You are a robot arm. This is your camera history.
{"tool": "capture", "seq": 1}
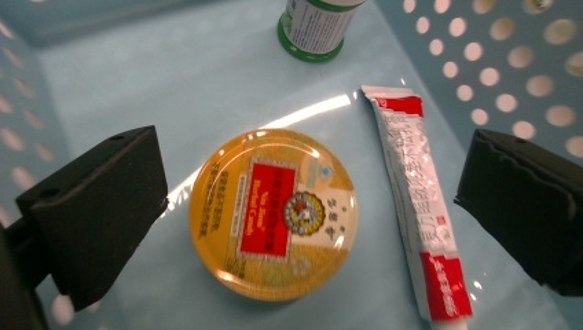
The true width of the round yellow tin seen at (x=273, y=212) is 0.068m.
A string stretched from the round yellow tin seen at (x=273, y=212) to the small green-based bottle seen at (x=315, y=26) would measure 0.093m.
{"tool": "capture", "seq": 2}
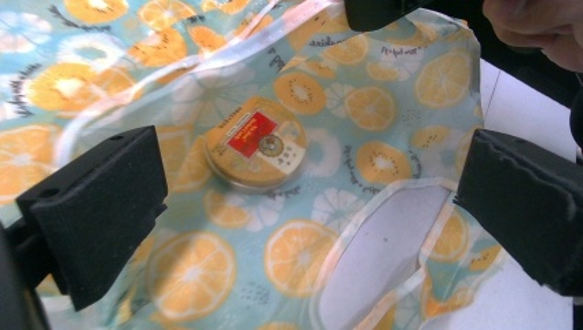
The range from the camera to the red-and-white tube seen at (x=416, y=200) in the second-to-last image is 0.141m.
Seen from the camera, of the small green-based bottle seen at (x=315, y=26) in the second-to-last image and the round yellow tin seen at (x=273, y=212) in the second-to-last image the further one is the small green-based bottle.
